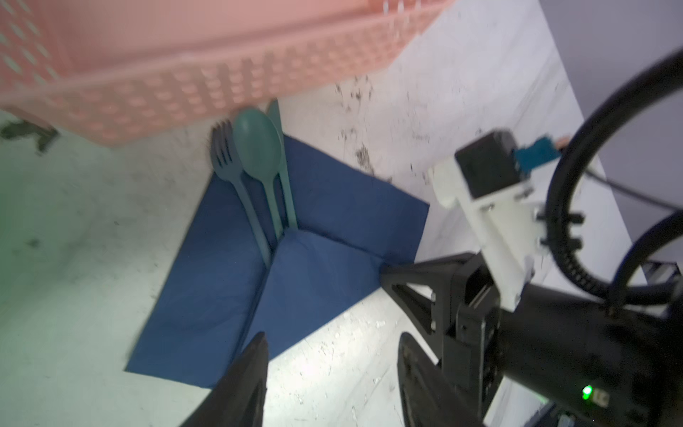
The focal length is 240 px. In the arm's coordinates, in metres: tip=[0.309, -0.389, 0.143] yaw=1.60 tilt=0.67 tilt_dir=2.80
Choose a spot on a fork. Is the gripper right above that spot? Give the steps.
Fork: pixel (226, 162)
Going straight down, the gripper lands at: (295, 295)
Offset right in the image ≈ -0.058 m
Offset up in the image ≈ 0.100 m
Image right, in the arm's axes = (cos(yaw), sin(yaw)) = (cos(1.60), sin(1.60)) = (-0.029, 1.000)
Image up, in the arm's axes = (-sin(yaw), cos(yaw)) = (-1.000, -0.029)
Move = offset right * image right + offset up * image up = -0.058 * (-0.029, 1.000) + 0.100 * (-1.000, -0.029) = (-0.098, -0.061) m
Target = tip + move = (0.309, -0.389) + (-0.098, -0.061) = (0.211, -0.450) m
Length of the move = sqrt((-0.098)^2 + (-0.061)^2) = 0.115 m
Lined up (within 0.02 m)? 0.115 >= 0.02, so no
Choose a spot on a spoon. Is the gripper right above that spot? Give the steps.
Spoon: pixel (254, 132)
Going straight down, the gripper lands at: (295, 295)
Offset right in the image ≈ -0.037 m
Offset up in the image ≈ 0.124 m
Image right, in the arm's axes = (cos(yaw), sin(yaw)) = (cos(1.60), sin(1.60)) = (-0.029, 1.000)
Image up, in the arm's axes = (-sin(yaw), cos(yaw)) = (-1.000, -0.029)
Move = offset right * image right + offset up * image up = -0.037 * (-0.029, 1.000) + 0.124 * (-1.000, -0.029) = (-0.123, -0.041) m
Target = tip + move = (0.309, -0.389) + (-0.123, -0.041) = (0.186, -0.430) m
Length of the move = sqrt((-0.123)^2 + (-0.041)^2) = 0.130 m
Lined up (within 0.02 m)? 0.130 >= 0.02, so no
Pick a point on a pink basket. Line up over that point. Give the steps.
Pink basket: pixel (190, 68)
Going straight down, the gripper lands at: (295, 295)
Offset right in the image ≈ -0.069 m
Offset up in the image ≈ 0.127 m
Image right, in the arm's axes = (cos(yaw), sin(yaw)) = (cos(1.60), sin(1.60)) = (-0.029, 1.000)
Image up, in the arm's axes = (-sin(yaw), cos(yaw)) = (-1.000, -0.029)
Move = offset right * image right + offset up * image up = -0.069 * (-0.029, 1.000) + 0.127 * (-1.000, -0.029) = (-0.125, -0.073) m
Target = tip + move = (0.309, -0.389) + (-0.125, -0.073) = (0.184, -0.462) m
Length of the move = sqrt((-0.125)^2 + (-0.073)^2) = 0.145 m
Already lined up (within 0.02 m)? 0.145 >= 0.02, so no
